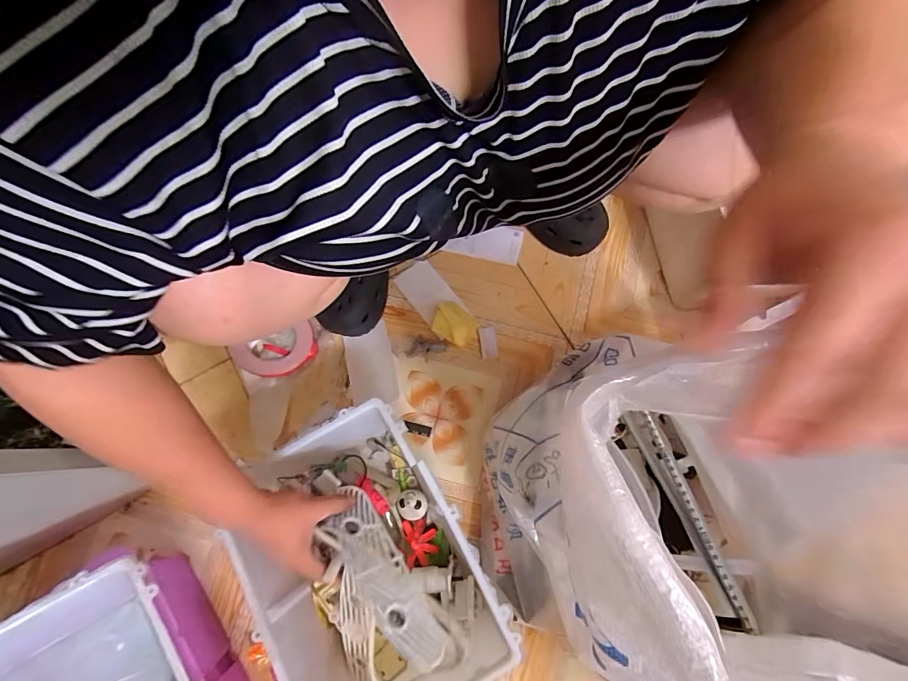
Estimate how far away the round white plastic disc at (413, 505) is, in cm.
60.9
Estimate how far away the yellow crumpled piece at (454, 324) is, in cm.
66.6
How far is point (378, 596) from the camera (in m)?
0.46
